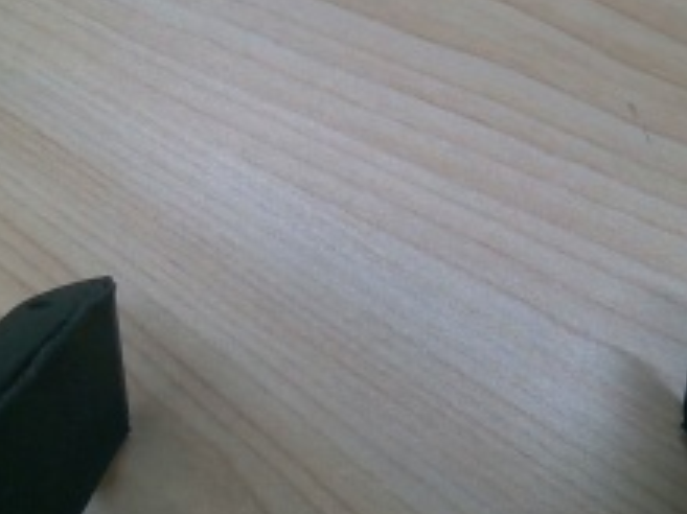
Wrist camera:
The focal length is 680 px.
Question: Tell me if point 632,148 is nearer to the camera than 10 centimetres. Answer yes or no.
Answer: No

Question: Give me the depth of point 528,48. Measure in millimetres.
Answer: 138 millimetres

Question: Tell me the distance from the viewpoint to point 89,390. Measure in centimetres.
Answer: 7.7 centimetres

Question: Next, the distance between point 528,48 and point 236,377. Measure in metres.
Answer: 0.087 metres

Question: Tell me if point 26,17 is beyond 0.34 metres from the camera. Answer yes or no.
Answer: No

